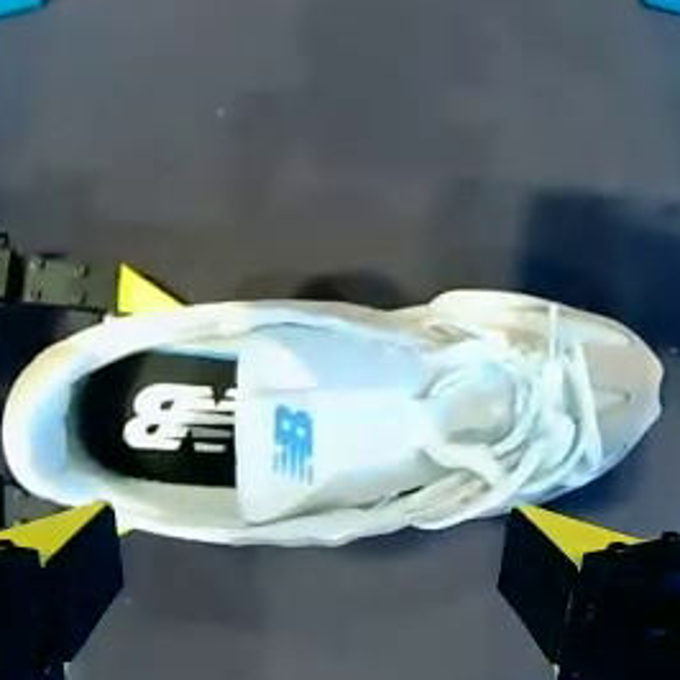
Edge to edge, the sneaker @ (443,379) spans 0.080 m.
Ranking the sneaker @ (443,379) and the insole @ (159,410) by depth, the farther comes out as the insole.
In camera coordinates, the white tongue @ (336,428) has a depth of 0.171 m.
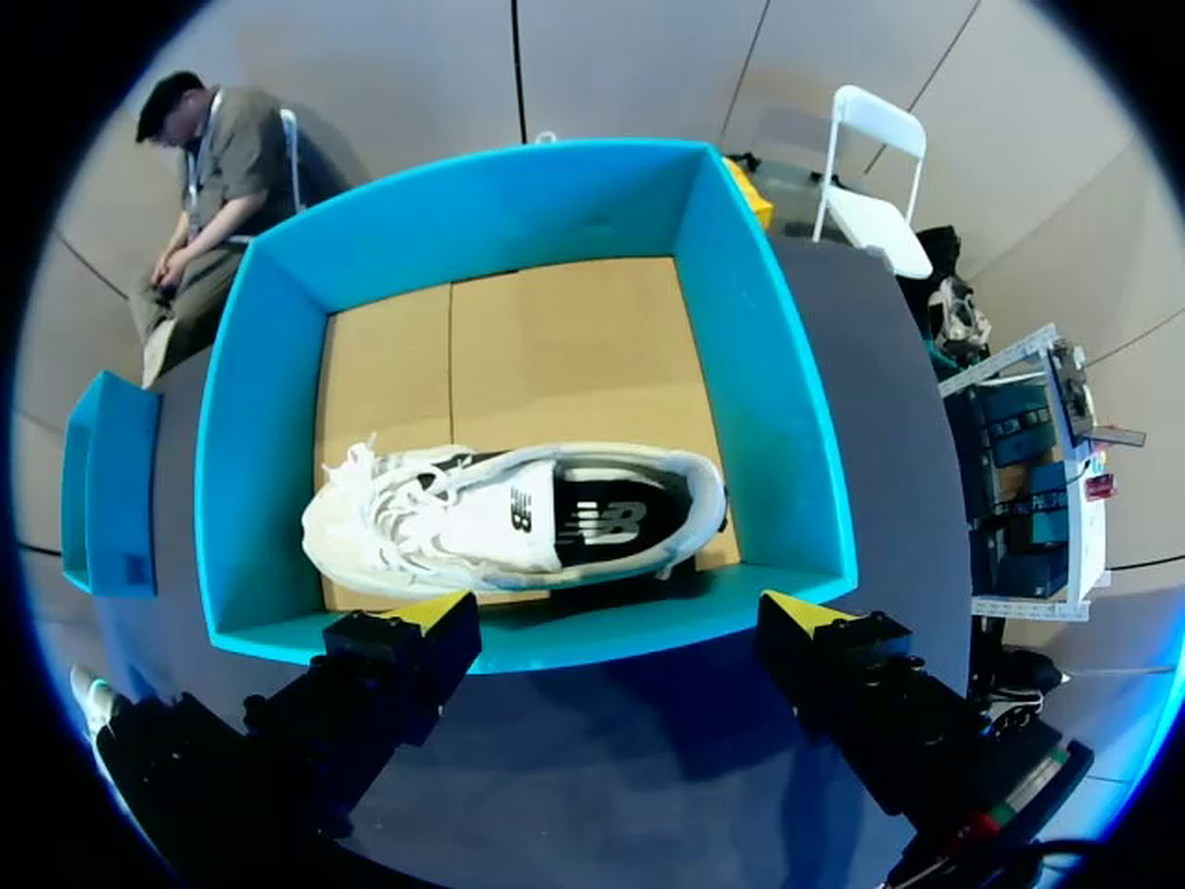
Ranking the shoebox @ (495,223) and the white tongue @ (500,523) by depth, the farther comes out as the shoebox.
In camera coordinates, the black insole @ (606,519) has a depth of 0.244 m.
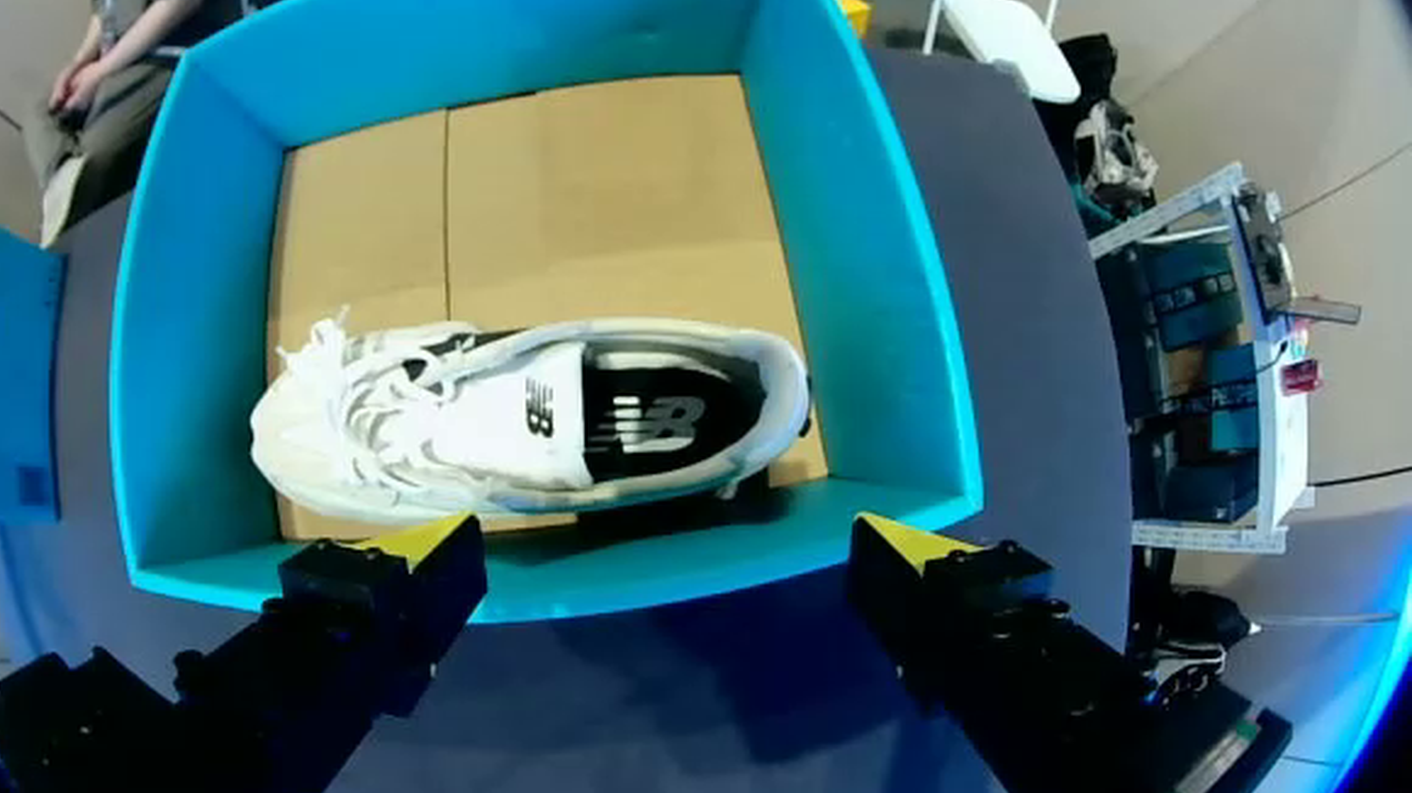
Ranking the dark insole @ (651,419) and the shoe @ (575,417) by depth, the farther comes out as the dark insole.
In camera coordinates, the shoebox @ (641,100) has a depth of 0.326 m.
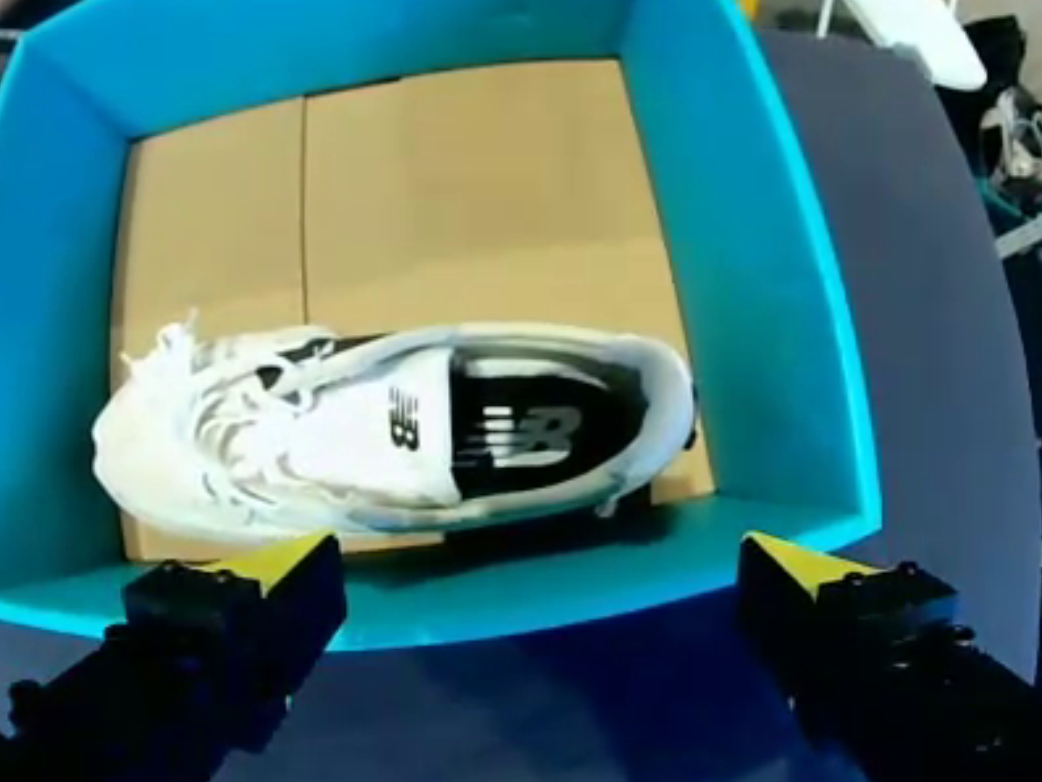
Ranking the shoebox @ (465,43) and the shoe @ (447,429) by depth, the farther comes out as the shoebox.
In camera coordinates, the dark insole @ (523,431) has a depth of 0.244 m.
